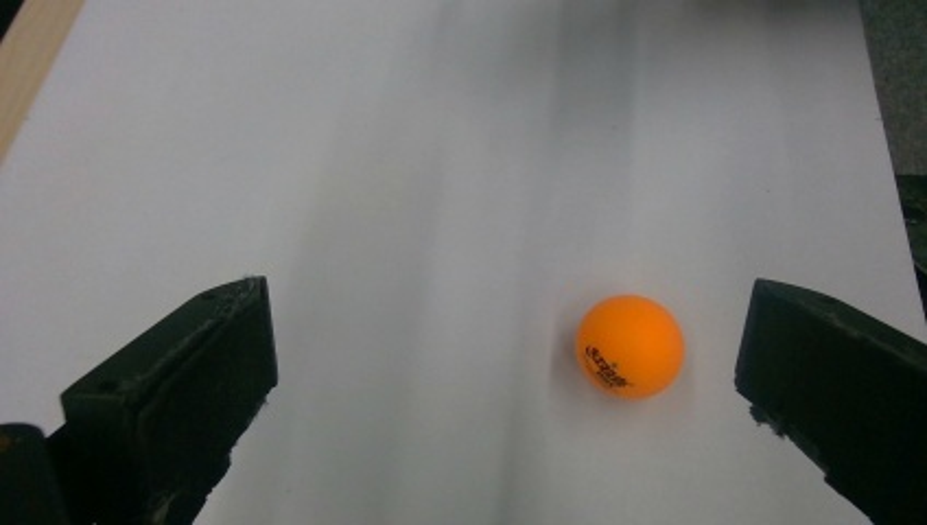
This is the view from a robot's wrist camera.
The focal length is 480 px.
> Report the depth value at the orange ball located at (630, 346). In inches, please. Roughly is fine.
The depth is 7 in.
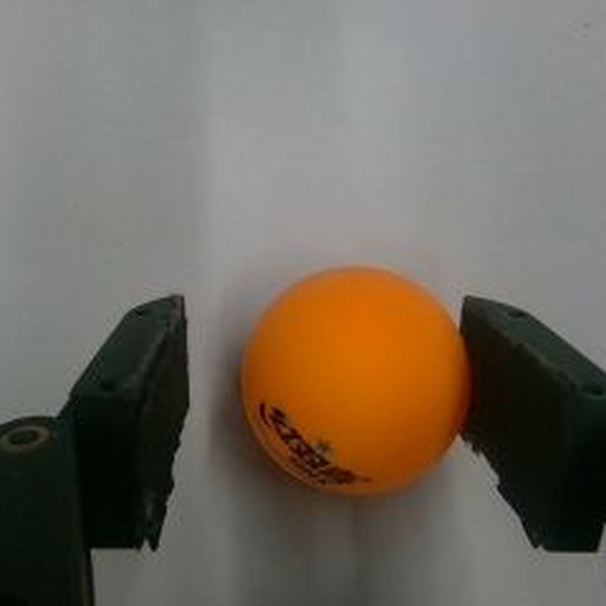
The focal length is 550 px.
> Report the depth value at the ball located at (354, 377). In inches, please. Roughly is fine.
The depth is 3 in.
